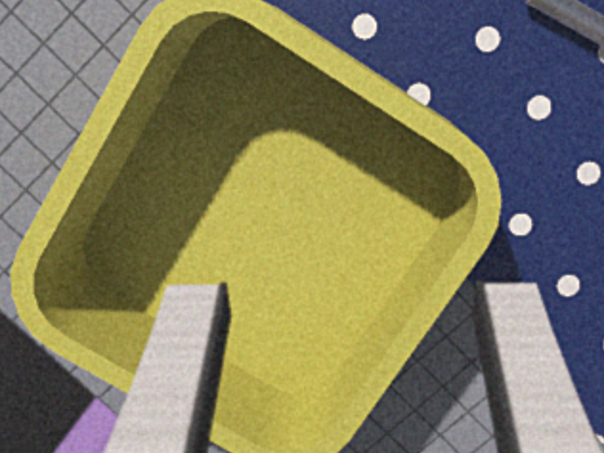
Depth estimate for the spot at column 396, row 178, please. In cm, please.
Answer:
21.7 centimeters
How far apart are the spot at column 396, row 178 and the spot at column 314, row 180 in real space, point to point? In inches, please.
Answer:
1.0 inches
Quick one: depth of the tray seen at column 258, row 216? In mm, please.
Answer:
223 millimeters
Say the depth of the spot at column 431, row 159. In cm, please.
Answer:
21.4 centimeters
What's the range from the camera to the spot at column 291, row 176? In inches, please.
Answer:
8.6 inches
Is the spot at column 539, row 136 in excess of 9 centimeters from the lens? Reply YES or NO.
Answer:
YES
